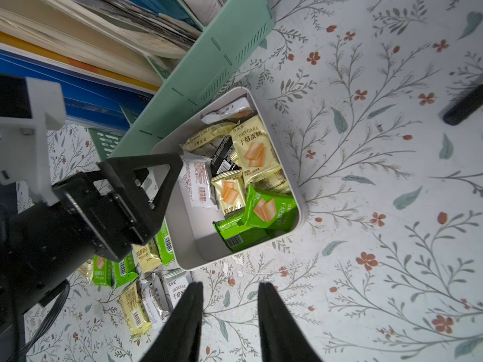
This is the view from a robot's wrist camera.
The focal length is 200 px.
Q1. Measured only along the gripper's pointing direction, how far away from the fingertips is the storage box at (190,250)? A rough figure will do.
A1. 18 centimetres

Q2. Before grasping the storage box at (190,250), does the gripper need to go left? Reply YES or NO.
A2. YES

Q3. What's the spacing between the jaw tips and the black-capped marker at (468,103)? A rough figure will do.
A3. 28 centimetres

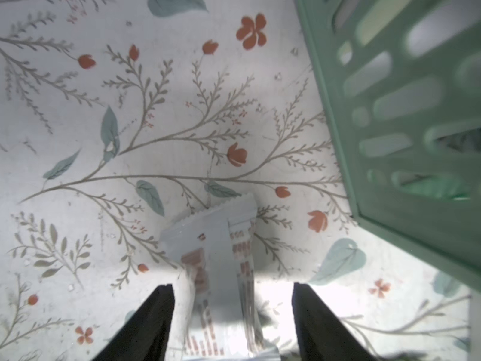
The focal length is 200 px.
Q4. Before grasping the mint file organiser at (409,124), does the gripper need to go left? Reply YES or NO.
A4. NO

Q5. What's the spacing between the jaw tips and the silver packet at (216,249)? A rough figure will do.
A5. 2 centimetres

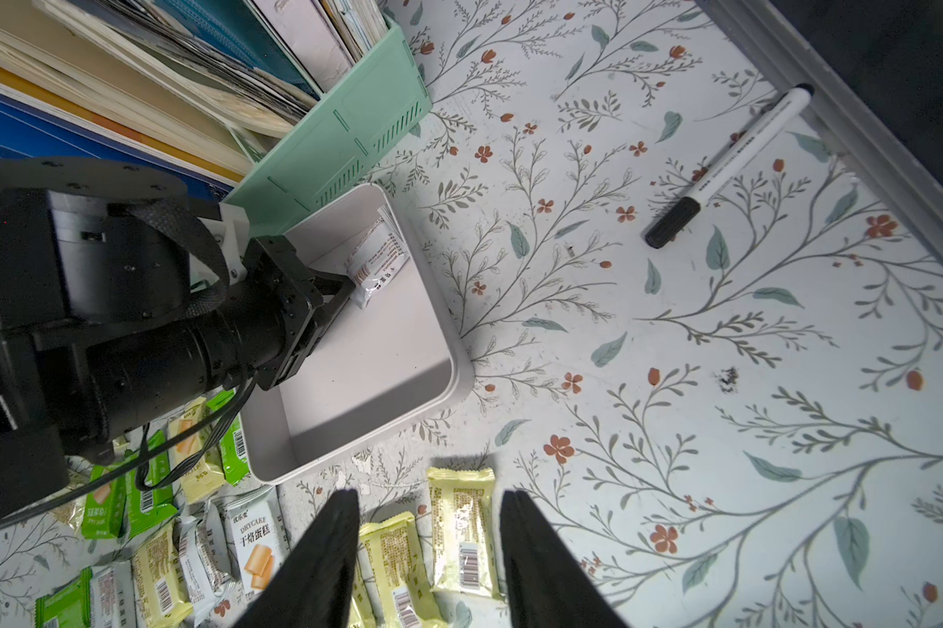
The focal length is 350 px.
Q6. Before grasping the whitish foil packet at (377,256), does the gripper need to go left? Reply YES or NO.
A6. YES

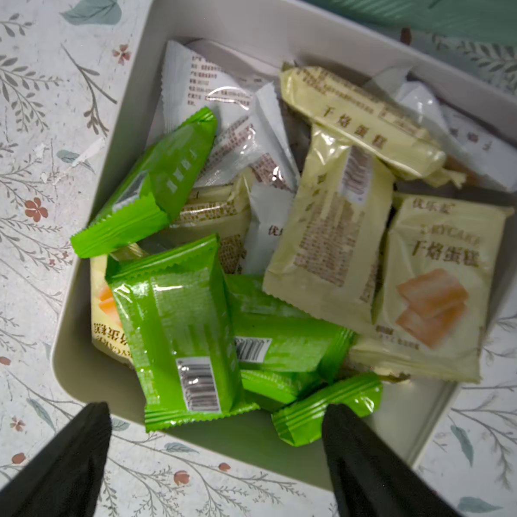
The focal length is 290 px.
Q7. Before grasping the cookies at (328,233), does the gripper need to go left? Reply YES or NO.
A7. NO

